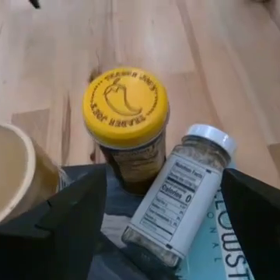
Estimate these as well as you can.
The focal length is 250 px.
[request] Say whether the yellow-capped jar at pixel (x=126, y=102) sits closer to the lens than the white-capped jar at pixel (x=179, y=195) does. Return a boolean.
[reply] True
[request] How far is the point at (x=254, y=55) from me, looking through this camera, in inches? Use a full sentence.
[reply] Looking through the camera, the point at (x=254, y=55) is about 12.0 inches away.
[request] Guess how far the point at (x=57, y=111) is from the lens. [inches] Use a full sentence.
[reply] The depth of the point at (x=57, y=111) is 11.3 inches.
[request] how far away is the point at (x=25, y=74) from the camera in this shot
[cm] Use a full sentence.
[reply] The point at (x=25, y=74) sits 32.3 centimetres from the camera.
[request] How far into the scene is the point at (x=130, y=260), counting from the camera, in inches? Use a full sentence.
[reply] The point at (x=130, y=260) sits 7.4 inches from the camera.
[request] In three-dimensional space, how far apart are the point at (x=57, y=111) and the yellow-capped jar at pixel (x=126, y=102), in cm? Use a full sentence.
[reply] The direct distance between the point at (x=57, y=111) and the yellow-capped jar at pixel (x=126, y=102) works out to 17.1 centimetres.
